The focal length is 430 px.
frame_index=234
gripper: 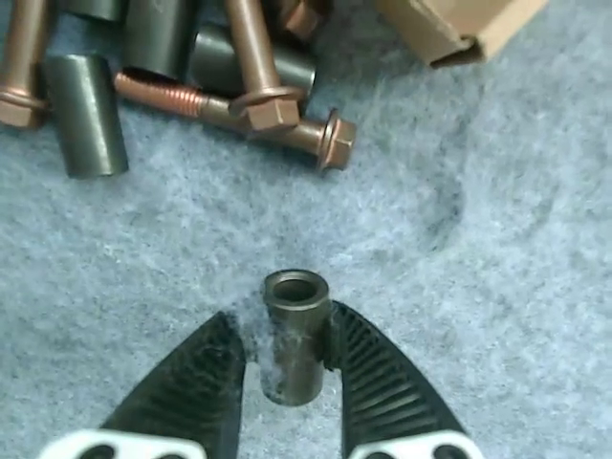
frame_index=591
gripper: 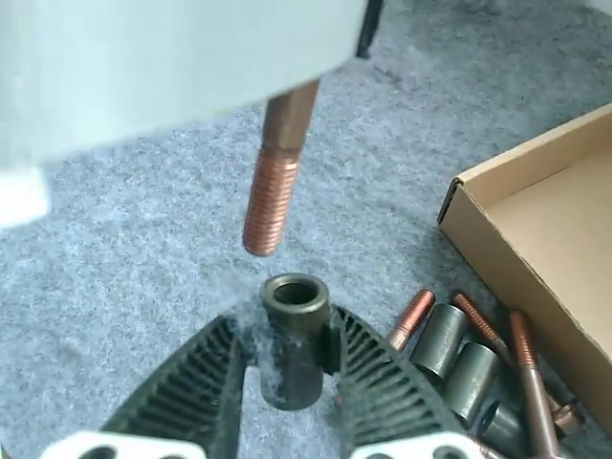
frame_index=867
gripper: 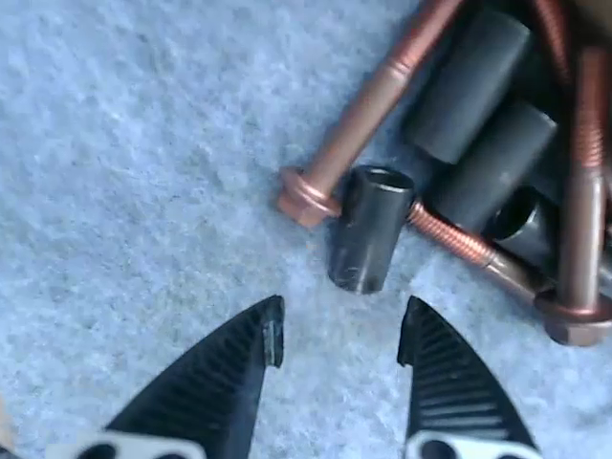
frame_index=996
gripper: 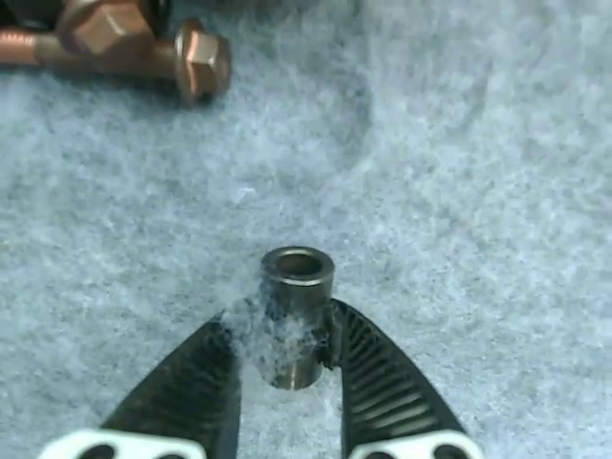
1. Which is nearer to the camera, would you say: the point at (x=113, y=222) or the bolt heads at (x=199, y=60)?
the bolt heads at (x=199, y=60)
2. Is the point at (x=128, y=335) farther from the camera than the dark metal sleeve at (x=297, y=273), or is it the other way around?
the point at (x=128, y=335)
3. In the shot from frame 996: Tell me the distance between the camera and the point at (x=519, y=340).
13.7 cm
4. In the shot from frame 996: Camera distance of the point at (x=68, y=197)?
12.7 cm
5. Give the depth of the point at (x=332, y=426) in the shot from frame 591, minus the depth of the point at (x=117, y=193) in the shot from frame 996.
6.5 cm
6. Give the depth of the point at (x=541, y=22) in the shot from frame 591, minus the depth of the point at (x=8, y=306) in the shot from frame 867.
20.7 cm
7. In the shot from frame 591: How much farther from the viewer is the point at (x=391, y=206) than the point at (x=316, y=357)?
14.3 cm
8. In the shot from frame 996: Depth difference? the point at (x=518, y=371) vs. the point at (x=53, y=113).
2.2 cm
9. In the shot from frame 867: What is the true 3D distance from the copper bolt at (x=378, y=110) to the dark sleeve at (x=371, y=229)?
3.2 cm
